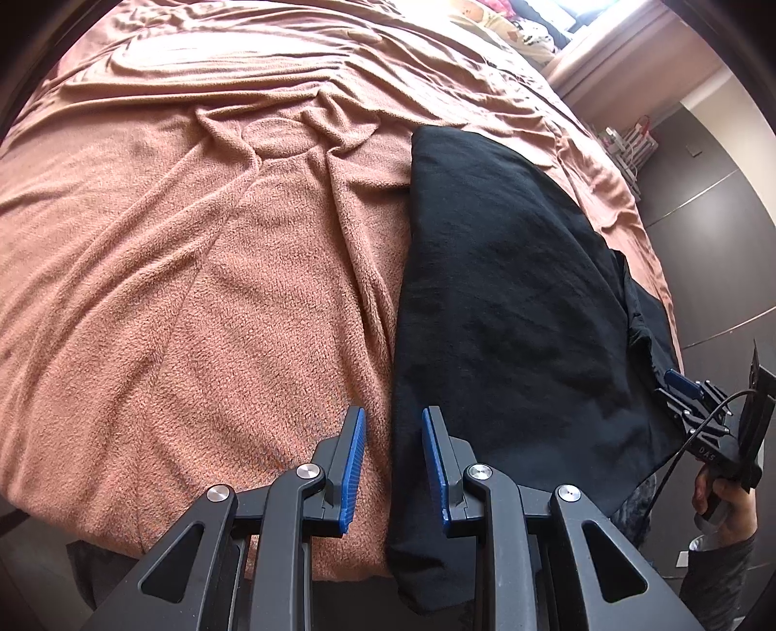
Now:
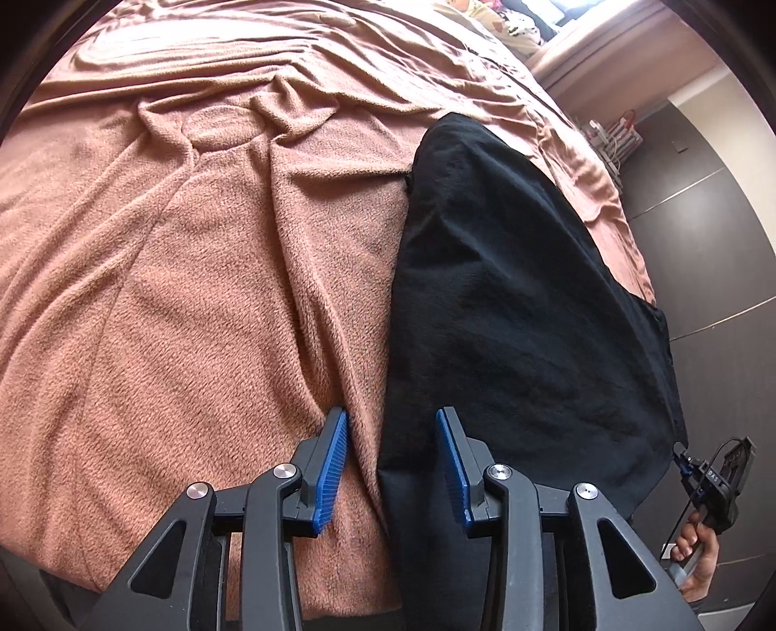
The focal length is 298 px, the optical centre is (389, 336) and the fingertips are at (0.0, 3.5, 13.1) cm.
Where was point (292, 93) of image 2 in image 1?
[338, 109]
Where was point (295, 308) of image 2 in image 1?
[359, 292]
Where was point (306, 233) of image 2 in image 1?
[365, 233]
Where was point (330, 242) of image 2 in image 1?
[384, 241]
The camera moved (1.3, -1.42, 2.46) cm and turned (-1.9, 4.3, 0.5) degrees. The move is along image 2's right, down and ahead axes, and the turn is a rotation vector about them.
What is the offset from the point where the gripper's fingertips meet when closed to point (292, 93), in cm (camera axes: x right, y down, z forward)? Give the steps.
In image 1: (338, 109)
Lens distortion: too large to triangulate
Depth ≈ 14.9 cm
Right of the camera ≈ -6.8 cm
Down from the camera ≈ -17.1 cm
Offset = (right, down, depth) − fingertips = (-6.8, -17.1, 14.9) − (0.0, 3.5, 13.1) = (-6.8, -20.6, 1.8) cm
Would closing now pinch that exact spot? no
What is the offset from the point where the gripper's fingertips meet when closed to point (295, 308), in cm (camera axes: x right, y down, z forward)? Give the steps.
In image 1: (359, 292)
Lens distortion: small
Corrected for the turn = (359, 292) rotated by (1.9, -4.3, -0.5) degrees = (336, 282)
Disparity in x = 336 − 295 = 41 px
Pixels from centre = 336 − 389 = -53 px
Depth = (focal length × move right − pixels from centre × move ahead) / disparity = (298 × 1.3 − (-53) × 2.46) / 41 = (387.4 − (-130.38)) / 41 = 517.78 / 41 = 12.6 cm
Right of the camera = (x − centre x) × depth / focal length = (295 − 389) × 12.6 / 298 = -4.0 cm
Down from the camera = (y − centre y) × depth / focal length = (308 − 336) × 12.6 / 298 = -1.2 cm
Offset = (right, down, depth) − fingertips = (-4.0, -1.2, 12.6) − (0.0, 3.5, 13.1) = (-4.0, -4.7, -0.5) cm
Would closing now pinch that exact spot? no
